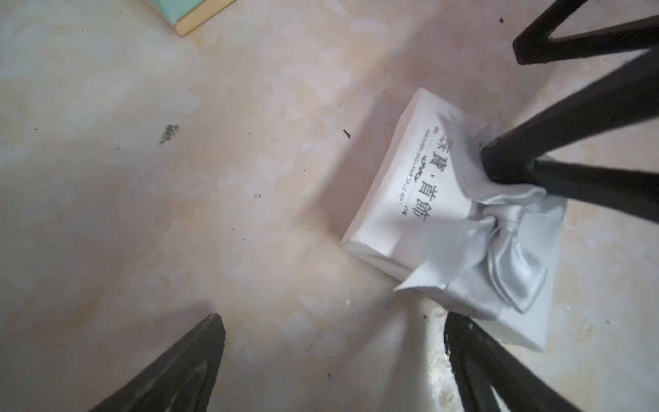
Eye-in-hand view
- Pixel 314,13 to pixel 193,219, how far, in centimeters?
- approx 14.7 centimeters
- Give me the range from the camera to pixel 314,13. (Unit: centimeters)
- Estimated at 15.9 centimeters.
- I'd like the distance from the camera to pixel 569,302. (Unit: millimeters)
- Pixel 569,302 sits about 119 millimeters away.
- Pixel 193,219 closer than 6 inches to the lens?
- Yep.
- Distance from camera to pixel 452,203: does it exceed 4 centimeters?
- Yep.
